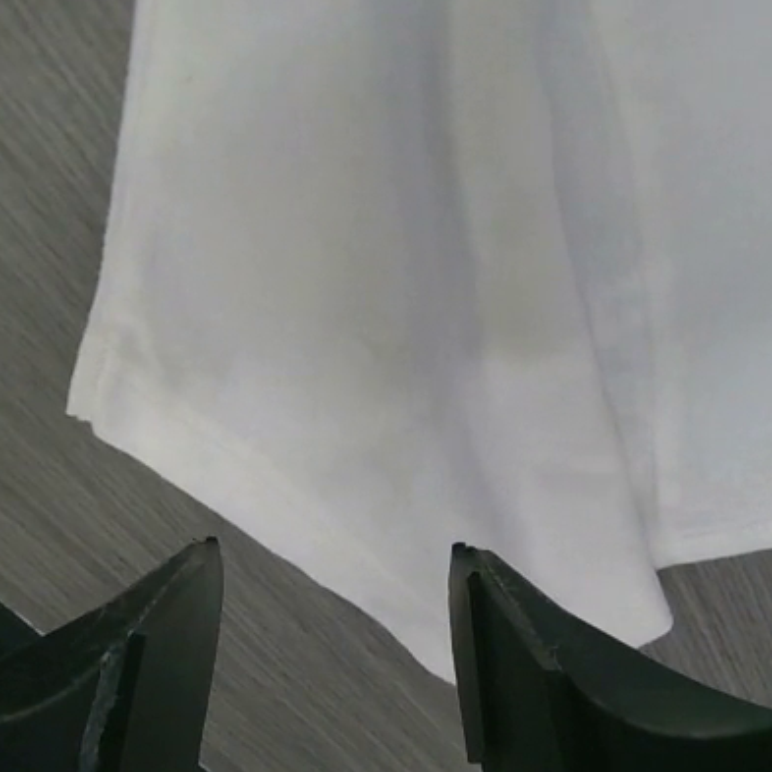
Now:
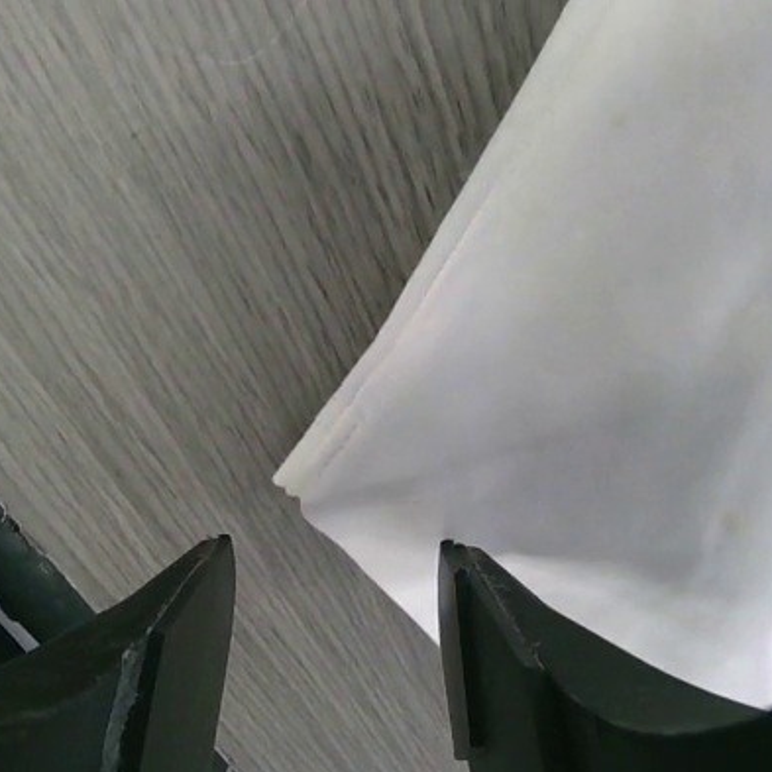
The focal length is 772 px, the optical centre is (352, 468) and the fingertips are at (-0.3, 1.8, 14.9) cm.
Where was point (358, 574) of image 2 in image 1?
[162, 483]
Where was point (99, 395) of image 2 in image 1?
out of view
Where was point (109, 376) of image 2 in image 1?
out of view
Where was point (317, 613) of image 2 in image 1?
[145, 530]
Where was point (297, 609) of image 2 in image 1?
[130, 532]
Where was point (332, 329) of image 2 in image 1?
[71, 280]
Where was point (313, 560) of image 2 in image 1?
[124, 480]
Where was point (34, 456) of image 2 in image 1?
out of view
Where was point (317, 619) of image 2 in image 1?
[147, 536]
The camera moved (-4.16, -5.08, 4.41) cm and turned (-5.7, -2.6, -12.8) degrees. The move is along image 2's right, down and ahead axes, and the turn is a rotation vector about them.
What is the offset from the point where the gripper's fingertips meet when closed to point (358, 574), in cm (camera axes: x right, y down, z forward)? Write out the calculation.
Same point in image 1: (162, 483)
Lens distortion: small
Without the rotation = (162, 483) rotated by (5.7, 2.6, 12.8) degrees = (207, 368)
Shift in y = 368 - 574 = -206 px
Pixels from centre = 368 - 468 = -100 px
Depth = (focal length · move down - pixels from centre · move ahead) / shift = (772 · (-5.08) - (-100) · 4.41) / (-206) = (-3921.76 - (-441)) / (-206) = -3480.76 / (-206) = 16.9 cm
Right of the camera = (x - centre x) · depth / focal length = (358 - 352) · 16.9 / 772 = 0.1 cm
Down from the camera = (y - centre y) · depth / focal length = (574 - 468) · 16.9 / 772 = 2.3 cm
Offset = (right, down, depth) - fingertips = (0.1, 2.3, 16.9) - (-0.3, 1.8, 14.9) = (0.4, 0.5, 2.0) cm
Between the fingers? no
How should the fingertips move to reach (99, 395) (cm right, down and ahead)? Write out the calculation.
Same point in image 1: out of view, so can't triangulate
Depth by eye ≈ 14.8 cm
Right of the camera = (x - centre x) · depth / focal length = (99 - 352) · 14.8 / 772 = -4.9 cm
Down from the camera = (y - centre y) · depth / focal length = (395 - 468) · 14.8 / 772 = -1.4 cm
Offset = (right, down, depth) - fingertips = (-4.9, -1.4, 14.8) - (-0.3, 1.8, 14.9) = (-4.6, -3.2, -0.1) cm
Between the fingers? no
